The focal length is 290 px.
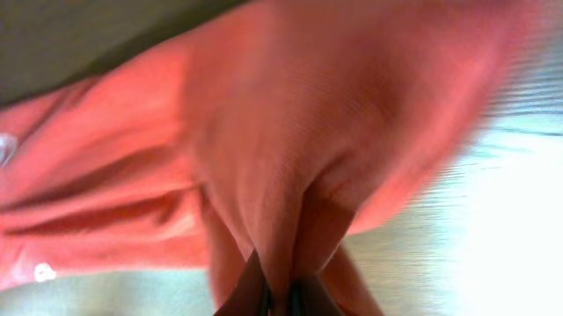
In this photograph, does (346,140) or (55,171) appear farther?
(55,171)

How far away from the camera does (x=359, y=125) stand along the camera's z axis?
0.534 ft

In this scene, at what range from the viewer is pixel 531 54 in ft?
0.414

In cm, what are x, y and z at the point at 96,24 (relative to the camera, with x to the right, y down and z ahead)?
(-11.7, -8.5, 18.1)

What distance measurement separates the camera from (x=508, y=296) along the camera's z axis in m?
0.185

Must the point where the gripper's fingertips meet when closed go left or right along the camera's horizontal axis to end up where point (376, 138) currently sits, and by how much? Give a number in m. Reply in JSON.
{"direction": "right", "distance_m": 0.056}

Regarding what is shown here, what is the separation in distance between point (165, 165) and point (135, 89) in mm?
57

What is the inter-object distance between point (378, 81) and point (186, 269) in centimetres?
22.9

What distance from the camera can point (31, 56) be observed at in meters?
0.210

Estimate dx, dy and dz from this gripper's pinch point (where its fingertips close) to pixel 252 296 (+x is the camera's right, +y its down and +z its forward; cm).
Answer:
(-0.6, -0.5, -3.3)

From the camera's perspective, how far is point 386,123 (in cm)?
15.9

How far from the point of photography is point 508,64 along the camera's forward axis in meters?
0.131

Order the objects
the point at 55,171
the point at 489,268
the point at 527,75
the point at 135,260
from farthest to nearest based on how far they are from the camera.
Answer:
the point at 135,260 > the point at 55,171 > the point at 489,268 > the point at 527,75

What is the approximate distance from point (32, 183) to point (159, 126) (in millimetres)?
164

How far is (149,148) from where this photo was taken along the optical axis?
0.211 meters

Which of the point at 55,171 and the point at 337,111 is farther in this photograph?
the point at 55,171

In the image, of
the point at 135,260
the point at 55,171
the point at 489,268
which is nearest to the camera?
the point at 489,268

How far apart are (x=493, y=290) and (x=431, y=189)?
0.292 ft

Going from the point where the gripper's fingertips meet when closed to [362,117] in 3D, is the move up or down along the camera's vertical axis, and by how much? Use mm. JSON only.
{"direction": "up", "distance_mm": 57}

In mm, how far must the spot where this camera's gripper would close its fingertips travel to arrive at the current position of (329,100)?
99

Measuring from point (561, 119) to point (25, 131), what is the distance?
0.361 m

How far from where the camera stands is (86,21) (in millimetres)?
182

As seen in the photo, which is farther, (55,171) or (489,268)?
(55,171)

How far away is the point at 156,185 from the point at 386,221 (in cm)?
16.9

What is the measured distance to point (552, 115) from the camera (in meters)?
0.133

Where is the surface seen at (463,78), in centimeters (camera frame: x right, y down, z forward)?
(9.1, -3.9, 14.0)

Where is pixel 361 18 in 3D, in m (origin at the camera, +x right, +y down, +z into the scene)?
(0.041, -0.069, 0.141)
